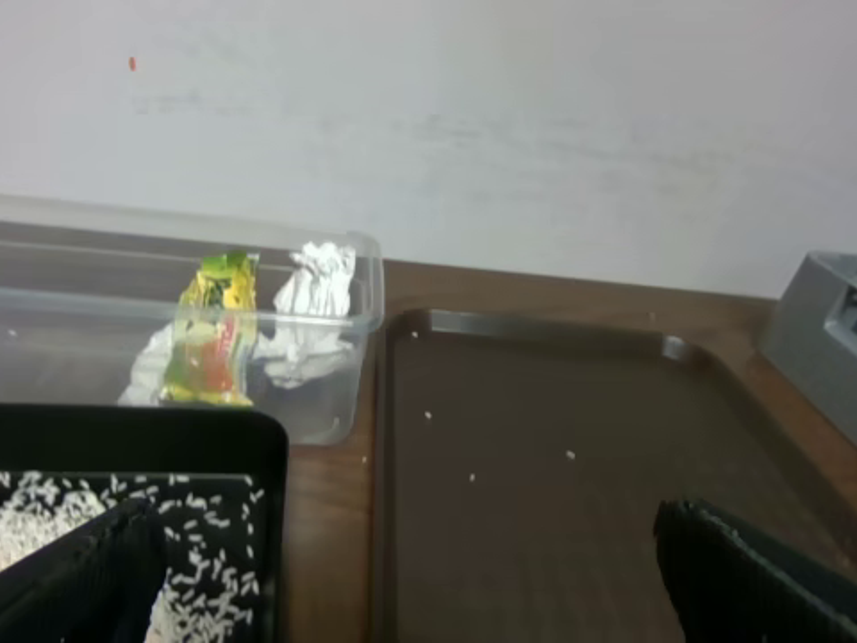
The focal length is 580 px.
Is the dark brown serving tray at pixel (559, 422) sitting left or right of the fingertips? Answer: Right.
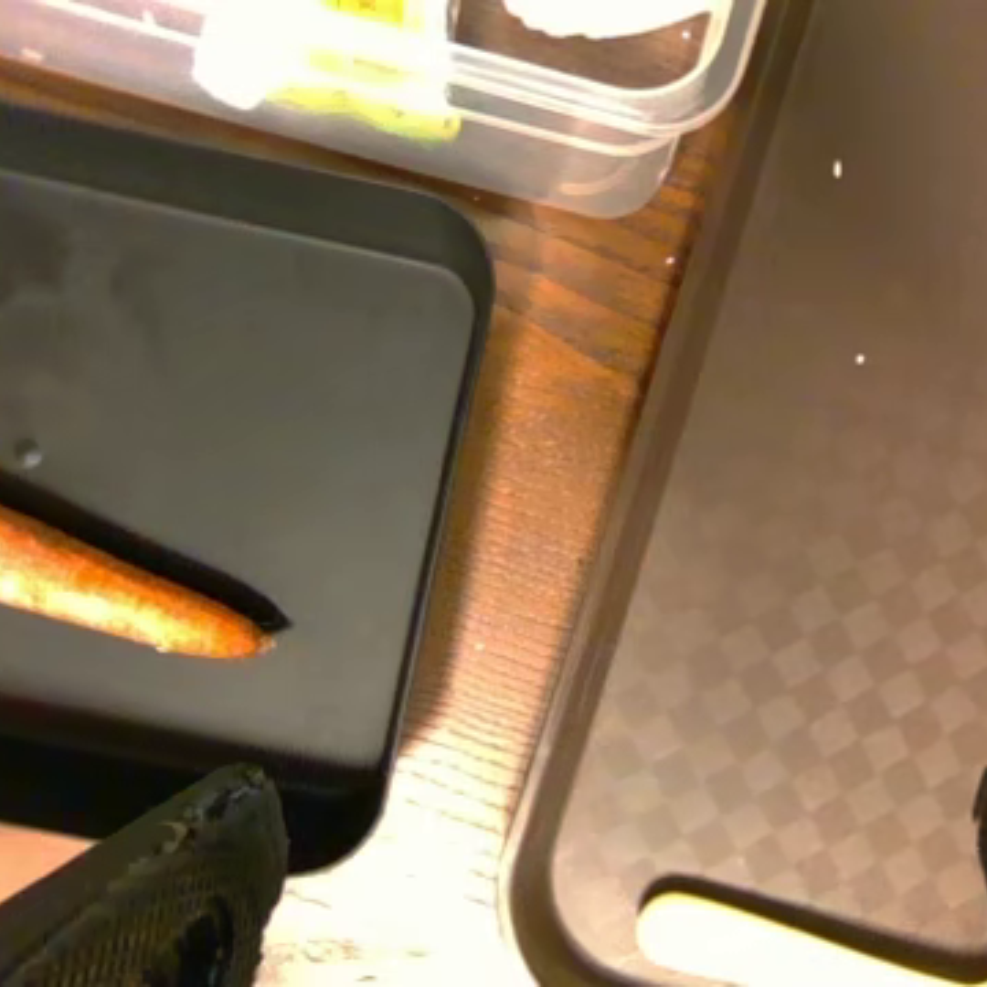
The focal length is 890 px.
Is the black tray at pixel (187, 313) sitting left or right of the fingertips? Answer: Left.
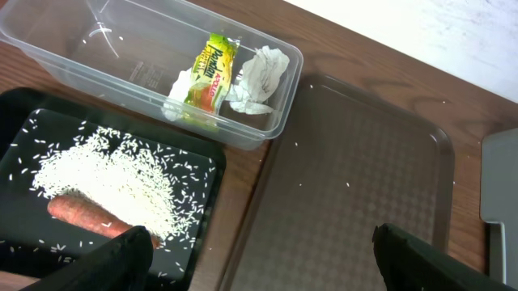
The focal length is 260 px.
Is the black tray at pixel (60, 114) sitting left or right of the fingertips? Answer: Left.
